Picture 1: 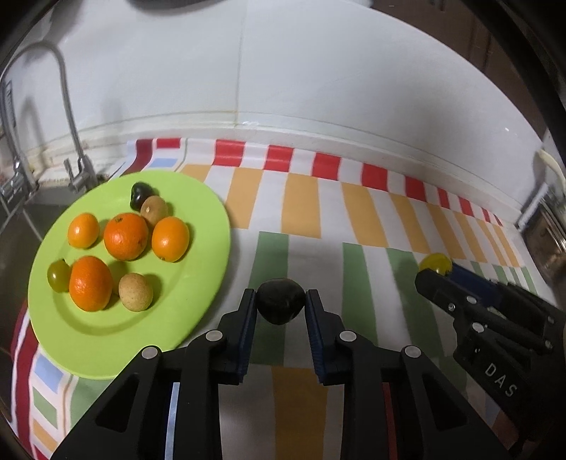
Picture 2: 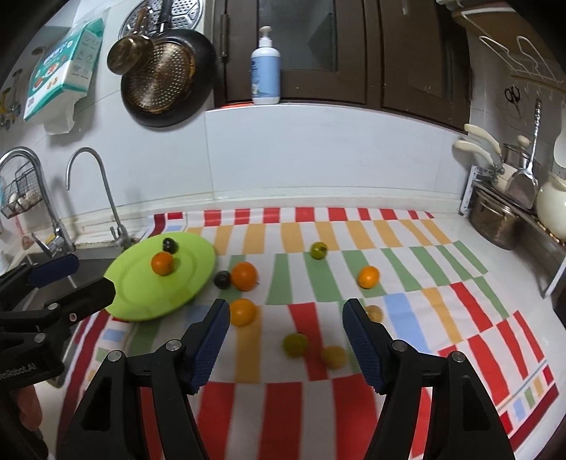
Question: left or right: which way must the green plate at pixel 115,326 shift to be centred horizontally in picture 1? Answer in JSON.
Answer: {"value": "right"}

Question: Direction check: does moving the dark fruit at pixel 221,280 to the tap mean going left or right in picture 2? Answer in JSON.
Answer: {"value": "left"}

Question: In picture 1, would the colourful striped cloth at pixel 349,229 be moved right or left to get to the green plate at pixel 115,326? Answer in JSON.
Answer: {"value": "left"}

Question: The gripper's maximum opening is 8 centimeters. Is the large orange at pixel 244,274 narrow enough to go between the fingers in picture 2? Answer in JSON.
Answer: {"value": true}

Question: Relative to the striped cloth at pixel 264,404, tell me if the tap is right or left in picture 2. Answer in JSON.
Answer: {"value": "left"}

